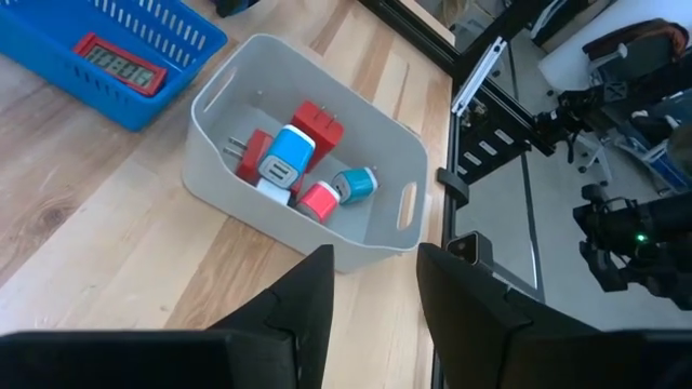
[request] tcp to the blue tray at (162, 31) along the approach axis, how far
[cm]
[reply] 24.9
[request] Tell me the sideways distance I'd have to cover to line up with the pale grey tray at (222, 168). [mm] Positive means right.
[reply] -97
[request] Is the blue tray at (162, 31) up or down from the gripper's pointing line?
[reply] up
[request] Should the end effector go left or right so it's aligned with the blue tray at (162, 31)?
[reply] left
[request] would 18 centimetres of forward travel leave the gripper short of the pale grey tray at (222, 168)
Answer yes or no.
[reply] no
